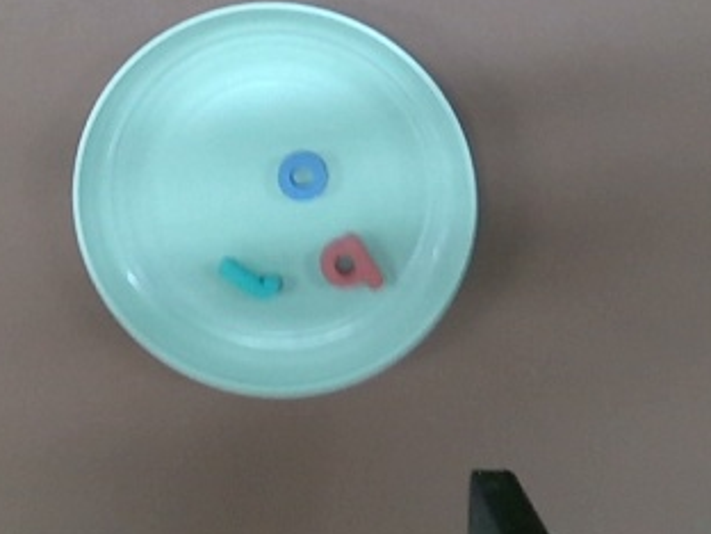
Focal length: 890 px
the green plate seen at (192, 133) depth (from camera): 44.5 cm
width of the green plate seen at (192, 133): 19.5 cm
